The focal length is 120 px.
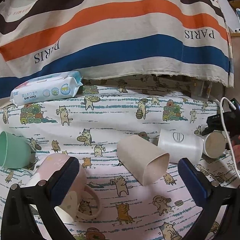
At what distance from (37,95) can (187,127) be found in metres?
0.46

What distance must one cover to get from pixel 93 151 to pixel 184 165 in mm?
259

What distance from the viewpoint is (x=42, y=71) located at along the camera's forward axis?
0.995 ft

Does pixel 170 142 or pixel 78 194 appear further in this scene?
pixel 170 142

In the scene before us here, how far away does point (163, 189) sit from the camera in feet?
0.62

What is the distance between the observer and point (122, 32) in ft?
0.84

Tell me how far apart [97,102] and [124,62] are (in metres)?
0.14

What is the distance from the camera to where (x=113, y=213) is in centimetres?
14.1

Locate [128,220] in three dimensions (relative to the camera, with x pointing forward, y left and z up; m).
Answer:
(0.128, -0.010, -0.152)

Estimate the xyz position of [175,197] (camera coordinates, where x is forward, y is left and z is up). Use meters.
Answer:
(0.162, -0.101, -0.143)

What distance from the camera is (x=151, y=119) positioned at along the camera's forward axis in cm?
31.2

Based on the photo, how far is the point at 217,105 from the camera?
1.212ft

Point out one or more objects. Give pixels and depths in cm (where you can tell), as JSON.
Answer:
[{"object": "wipes pack", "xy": [48, 90], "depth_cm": 23.5}, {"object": "green cup", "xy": [12, 149]}, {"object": "beige cup", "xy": [143, 159], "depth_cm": 18.8}, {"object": "pink mug", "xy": [50, 163], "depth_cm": 13.8}]

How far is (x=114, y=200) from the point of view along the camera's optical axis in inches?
6.68

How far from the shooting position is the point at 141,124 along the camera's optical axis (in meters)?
0.31

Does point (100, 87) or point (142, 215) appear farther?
point (100, 87)

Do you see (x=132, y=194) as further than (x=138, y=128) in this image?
No

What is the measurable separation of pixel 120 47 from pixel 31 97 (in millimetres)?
266
